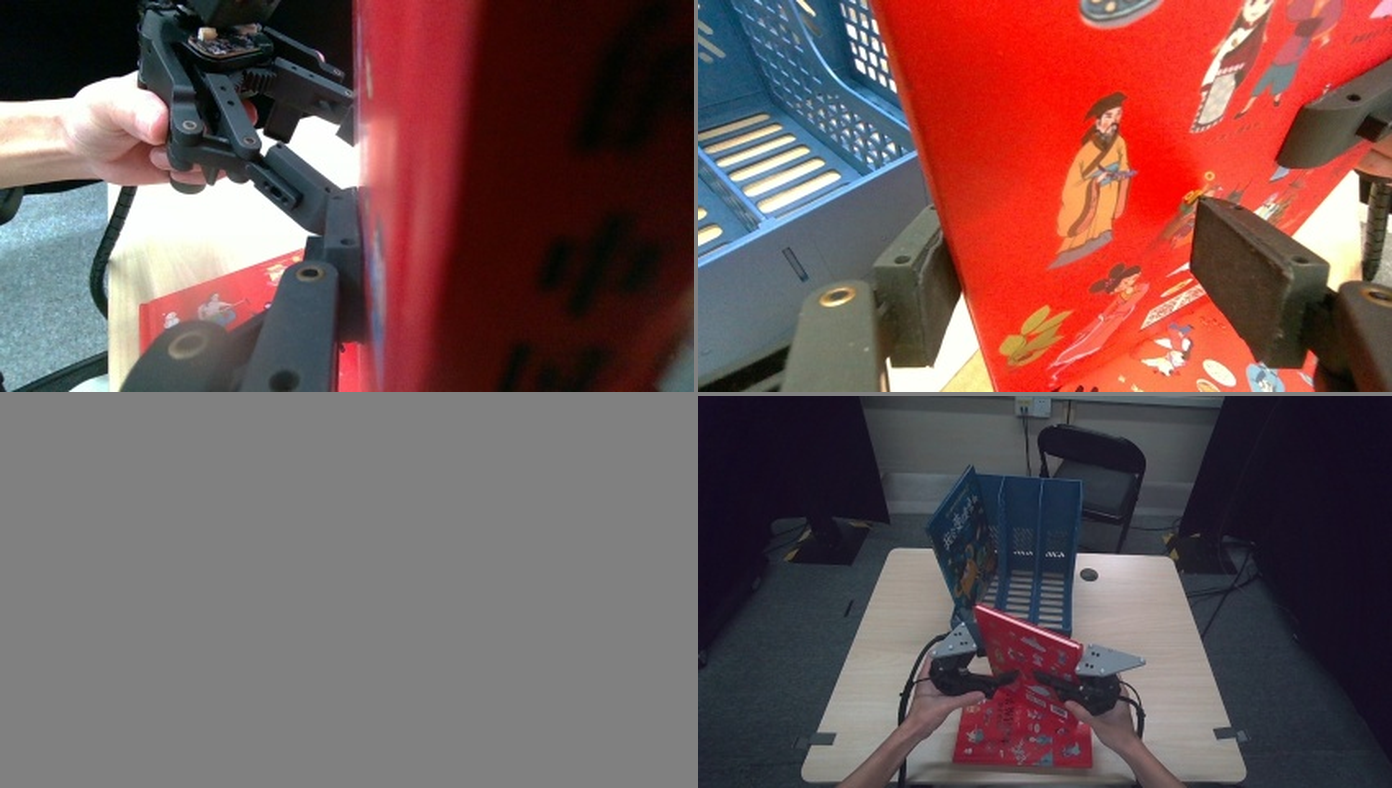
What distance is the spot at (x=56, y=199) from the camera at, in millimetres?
Somewhere near 1517 millimetres.
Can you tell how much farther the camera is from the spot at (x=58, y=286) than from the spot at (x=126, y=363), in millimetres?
The spot at (x=58, y=286) sits 903 millimetres further back.
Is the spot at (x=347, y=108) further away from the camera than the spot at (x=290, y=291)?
yes
